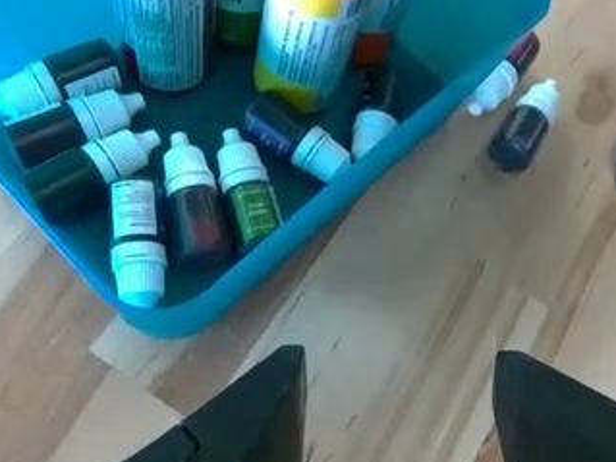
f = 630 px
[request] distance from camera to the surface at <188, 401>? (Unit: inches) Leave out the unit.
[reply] 8.3
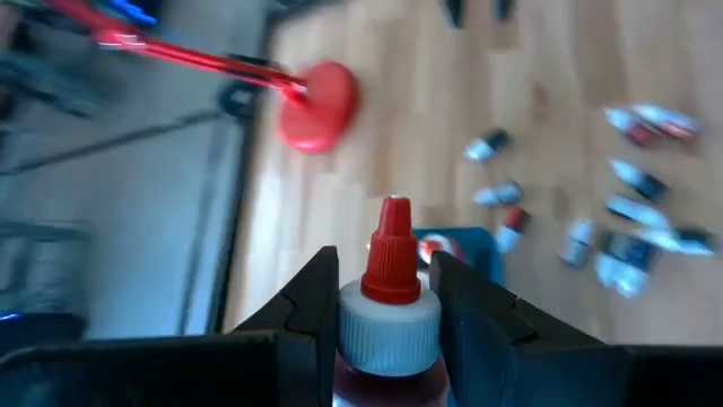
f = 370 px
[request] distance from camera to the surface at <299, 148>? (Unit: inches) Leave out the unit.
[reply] 22.4
